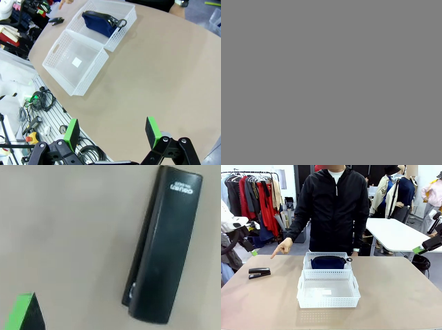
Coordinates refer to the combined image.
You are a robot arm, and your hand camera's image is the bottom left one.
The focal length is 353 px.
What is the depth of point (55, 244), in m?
0.288
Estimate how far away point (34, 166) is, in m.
0.286
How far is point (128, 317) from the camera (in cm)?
28.9
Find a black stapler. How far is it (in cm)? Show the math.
Position in the image: (163, 243)
Edges: (142, 320), (183, 171)
Size in pixels = √((183 - 142)² + (320 - 171)²) = 155 px
True size ≈ 10.9 cm
Depth = focal length × true size / size in pixels = 353 × 10.9 / 155 = 24.8 cm
